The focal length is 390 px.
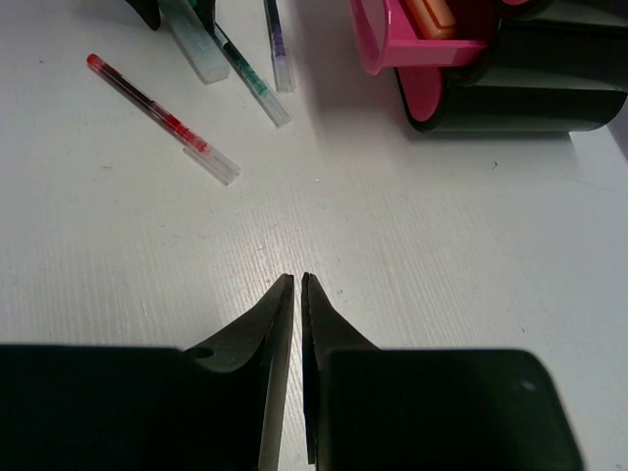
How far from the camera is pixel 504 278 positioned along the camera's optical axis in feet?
1.056

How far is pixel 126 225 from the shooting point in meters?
0.260

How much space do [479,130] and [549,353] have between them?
20.8cm

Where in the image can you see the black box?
[530, 88]

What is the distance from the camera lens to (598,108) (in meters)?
0.340

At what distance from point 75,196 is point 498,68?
298mm

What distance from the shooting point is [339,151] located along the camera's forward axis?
1.050ft

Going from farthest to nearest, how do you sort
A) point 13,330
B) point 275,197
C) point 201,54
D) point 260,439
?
point 201,54 > point 275,197 > point 13,330 > point 260,439

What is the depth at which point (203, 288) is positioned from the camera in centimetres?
26.0

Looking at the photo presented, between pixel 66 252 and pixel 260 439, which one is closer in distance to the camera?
pixel 260 439

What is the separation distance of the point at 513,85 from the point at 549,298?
17.9 cm

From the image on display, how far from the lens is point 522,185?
358mm

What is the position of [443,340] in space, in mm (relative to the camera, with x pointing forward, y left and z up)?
(291, -98, -75)

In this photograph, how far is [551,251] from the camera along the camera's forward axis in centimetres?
34.3

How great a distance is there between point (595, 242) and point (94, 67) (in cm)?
45.7

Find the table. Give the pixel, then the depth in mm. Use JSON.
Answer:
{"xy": [442, 246], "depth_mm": 316}

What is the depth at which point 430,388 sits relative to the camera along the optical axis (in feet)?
0.104

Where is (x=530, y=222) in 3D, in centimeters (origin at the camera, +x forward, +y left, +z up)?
(34.7, -19.6, 1.7)

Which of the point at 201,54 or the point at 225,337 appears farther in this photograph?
the point at 201,54

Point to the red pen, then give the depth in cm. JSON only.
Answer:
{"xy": [162, 118], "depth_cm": 28.6}
